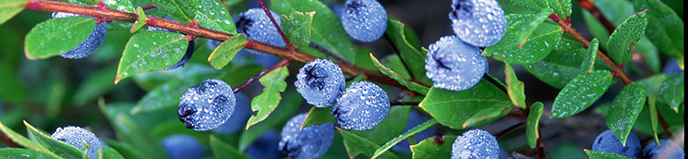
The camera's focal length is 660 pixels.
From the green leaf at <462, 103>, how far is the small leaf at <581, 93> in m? around 0.02 m
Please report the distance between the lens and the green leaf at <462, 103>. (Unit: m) around 0.12 m
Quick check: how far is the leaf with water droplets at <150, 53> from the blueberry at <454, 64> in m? around 0.05 m
